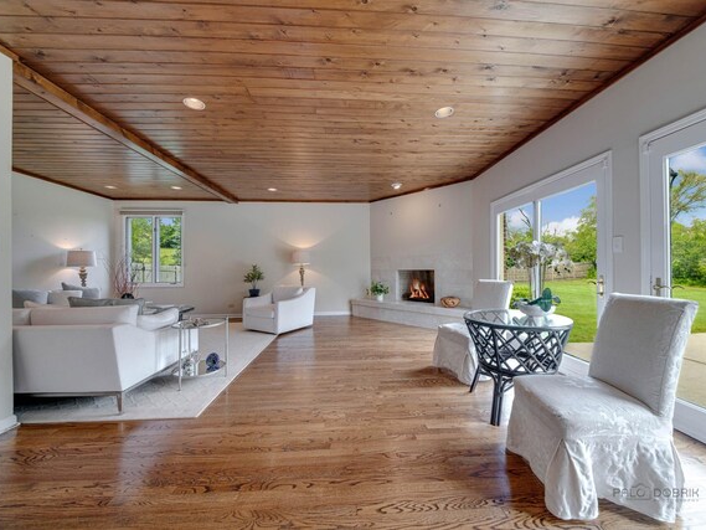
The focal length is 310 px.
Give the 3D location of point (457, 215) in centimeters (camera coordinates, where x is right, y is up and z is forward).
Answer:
(181, 86, 533)

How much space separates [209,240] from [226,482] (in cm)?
593

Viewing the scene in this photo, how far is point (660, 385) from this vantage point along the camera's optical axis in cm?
136

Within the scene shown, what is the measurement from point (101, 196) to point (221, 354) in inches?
191

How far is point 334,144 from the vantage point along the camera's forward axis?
12.4ft

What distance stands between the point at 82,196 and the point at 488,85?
7.01 metres

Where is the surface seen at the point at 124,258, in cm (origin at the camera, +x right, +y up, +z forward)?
(-474, 13, 664)

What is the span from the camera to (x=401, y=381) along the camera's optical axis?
294 centimetres

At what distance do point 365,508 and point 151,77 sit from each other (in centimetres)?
322

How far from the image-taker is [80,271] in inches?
225

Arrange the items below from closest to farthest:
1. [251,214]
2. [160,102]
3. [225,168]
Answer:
[160,102] → [225,168] → [251,214]

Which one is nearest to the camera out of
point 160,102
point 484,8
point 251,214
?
point 484,8

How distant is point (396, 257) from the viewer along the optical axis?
21.1 feet

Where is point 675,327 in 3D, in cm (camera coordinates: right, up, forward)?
(143, -27, 134)

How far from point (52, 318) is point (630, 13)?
14.6 feet

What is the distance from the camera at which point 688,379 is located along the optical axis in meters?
2.05

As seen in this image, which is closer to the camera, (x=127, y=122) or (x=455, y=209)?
(x=127, y=122)

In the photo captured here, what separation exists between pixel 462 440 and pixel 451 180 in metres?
4.34

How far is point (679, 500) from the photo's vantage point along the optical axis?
134 cm

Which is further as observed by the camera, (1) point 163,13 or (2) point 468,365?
(2) point 468,365

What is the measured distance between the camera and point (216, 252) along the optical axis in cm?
680

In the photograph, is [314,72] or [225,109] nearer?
[314,72]

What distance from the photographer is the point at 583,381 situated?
163 centimetres
